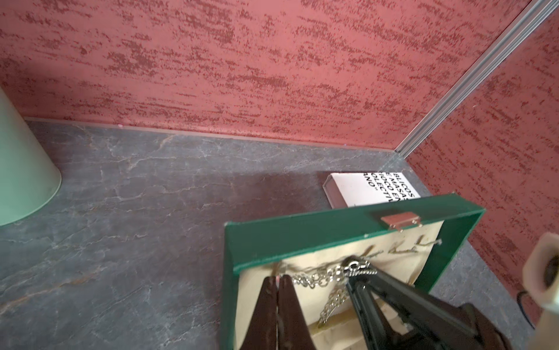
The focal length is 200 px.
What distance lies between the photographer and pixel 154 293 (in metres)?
0.238

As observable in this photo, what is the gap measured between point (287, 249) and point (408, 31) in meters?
0.507

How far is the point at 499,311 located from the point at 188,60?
0.734m

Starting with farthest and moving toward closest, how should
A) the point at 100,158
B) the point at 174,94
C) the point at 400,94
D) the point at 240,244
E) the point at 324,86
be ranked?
the point at 400,94, the point at 324,86, the point at 174,94, the point at 100,158, the point at 240,244

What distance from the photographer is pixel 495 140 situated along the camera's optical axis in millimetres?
489

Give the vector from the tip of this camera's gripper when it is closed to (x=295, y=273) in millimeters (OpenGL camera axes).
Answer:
(12, -15, -42)

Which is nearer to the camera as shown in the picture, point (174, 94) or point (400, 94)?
point (174, 94)

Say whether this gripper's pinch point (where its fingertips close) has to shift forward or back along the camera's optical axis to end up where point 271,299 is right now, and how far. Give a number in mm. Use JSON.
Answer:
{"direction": "back", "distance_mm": 18}

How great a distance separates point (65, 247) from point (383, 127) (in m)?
0.726

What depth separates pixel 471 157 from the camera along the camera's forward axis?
1.748ft

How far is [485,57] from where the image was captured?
48.8 centimetres

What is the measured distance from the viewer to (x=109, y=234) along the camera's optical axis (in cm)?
26.0

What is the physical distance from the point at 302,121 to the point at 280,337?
0.486 metres

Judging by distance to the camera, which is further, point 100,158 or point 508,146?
point 508,146

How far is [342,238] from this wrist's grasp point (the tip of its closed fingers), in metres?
0.045

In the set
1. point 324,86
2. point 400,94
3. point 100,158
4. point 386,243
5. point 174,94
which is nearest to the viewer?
point 386,243

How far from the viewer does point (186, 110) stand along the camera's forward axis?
0.413 m

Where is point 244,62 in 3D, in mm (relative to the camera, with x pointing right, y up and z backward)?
(-61, 197, -370)

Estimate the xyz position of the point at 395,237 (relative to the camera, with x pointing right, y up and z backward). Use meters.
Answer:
(0.103, -0.051, -0.170)

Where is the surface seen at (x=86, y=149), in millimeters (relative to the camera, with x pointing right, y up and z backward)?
(-315, 38, -323)

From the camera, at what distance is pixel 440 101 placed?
57.8cm

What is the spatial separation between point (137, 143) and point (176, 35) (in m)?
0.188

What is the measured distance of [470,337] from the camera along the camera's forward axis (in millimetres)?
119

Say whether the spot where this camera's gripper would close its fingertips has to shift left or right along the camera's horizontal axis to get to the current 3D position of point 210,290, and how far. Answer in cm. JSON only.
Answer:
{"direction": "left", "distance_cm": 8.8}

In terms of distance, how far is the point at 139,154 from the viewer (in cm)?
34.7

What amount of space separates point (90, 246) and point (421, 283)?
16.01 inches

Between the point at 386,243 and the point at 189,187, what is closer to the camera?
the point at 386,243
